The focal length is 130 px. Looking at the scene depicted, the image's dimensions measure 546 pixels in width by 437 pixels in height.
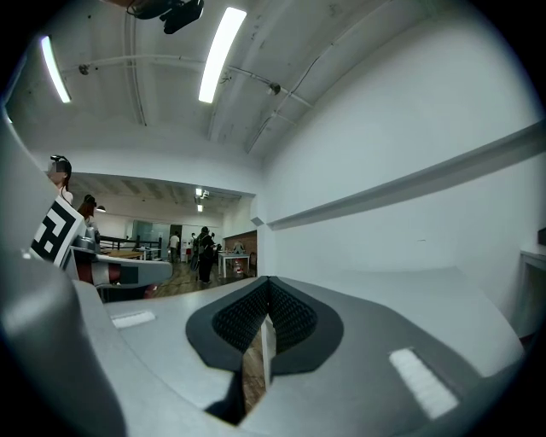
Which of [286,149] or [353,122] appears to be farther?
[286,149]

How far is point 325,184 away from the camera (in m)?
1.33

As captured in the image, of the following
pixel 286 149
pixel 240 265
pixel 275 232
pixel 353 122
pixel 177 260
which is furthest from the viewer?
pixel 177 260

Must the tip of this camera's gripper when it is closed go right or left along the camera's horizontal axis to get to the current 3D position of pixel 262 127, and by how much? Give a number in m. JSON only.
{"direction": "left", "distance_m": 0.144}

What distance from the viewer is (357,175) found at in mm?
1002

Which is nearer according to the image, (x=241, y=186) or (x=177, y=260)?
(x=241, y=186)

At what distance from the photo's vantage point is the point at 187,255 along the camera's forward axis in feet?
17.02

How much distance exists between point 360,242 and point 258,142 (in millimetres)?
2405

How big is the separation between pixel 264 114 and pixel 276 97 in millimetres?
428

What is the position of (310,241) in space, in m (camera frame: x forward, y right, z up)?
(1.657, 0.519, -0.338)

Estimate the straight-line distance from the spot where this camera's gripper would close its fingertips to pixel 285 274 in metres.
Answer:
2.16

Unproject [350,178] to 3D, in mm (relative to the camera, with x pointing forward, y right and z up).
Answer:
(1073, 739, 344)

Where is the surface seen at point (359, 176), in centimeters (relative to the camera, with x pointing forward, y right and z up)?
(98.9, 78.5, 35.0)

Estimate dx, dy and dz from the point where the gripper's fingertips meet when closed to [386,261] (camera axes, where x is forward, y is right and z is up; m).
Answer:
(0.731, 0.969, -0.332)

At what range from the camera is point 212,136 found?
2.18m

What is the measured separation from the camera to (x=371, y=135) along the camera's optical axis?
863 millimetres

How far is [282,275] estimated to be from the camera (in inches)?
82.74

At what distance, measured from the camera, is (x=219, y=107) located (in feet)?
5.22

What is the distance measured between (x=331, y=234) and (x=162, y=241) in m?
7.02

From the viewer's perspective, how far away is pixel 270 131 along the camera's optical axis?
2.10 metres

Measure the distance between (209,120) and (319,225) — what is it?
2667 millimetres

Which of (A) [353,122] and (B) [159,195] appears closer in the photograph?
(A) [353,122]

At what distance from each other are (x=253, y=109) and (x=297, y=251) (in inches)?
94.74

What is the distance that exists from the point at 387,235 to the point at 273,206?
1.73m

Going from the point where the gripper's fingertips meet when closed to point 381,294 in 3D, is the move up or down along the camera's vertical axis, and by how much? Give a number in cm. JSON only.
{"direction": "down", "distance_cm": 45.4}

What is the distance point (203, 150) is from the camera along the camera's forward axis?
7.283ft

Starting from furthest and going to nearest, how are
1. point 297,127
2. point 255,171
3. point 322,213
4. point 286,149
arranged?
point 255,171, point 286,149, point 297,127, point 322,213
